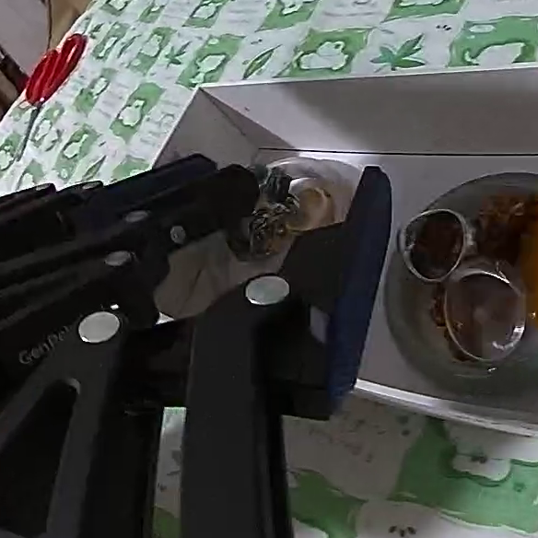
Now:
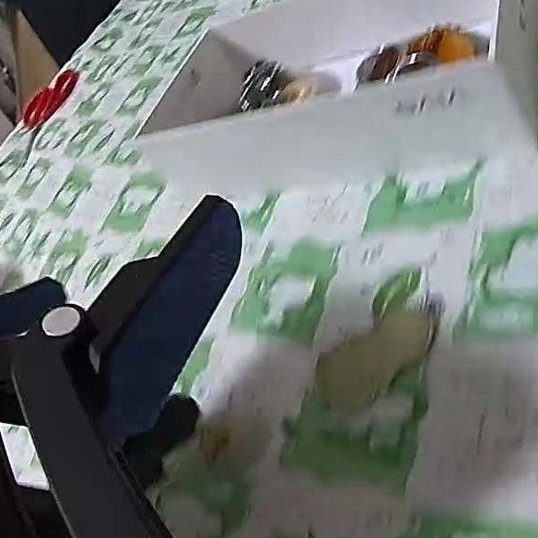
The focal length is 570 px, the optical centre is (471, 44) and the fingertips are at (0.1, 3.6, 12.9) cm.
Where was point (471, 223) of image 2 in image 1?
out of view
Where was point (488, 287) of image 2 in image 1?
out of view
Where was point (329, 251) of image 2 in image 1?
[345, 505]
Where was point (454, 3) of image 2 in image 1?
out of view
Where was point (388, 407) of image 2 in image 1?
out of view
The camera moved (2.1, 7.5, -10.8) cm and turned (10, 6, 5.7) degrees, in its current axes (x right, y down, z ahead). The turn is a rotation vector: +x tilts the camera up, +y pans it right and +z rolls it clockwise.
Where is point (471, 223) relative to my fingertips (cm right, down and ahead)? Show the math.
In image 1: out of view, so can't triangulate
Estimated depth ≈ 18.7 cm
Right of the camera ≈ 0.0 cm
Down from the camera ≈ 6.1 cm
From the fingertips = (right, down, depth) - fingertips = (0.0, 6.1, 18.7) - (0.1, 3.6, 12.9) = (-0.1, 2.5, 5.8) cm
Would closing now pinch that exact spot? no
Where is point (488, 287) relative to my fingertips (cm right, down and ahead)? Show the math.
In image 1: out of view, so can't triangulate
Estimated depth ≈ 16.4 cm
Right of the camera ≈ 0.5 cm
Down from the camera ≈ 7.5 cm
From the fingertips = (right, down, depth) - fingertips = (0.5, 7.5, 16.4) - (0.1, 3.6, 12.9) = (0.4, 3.9, 3.5) cm
Would closing now pinch that exact spot? no
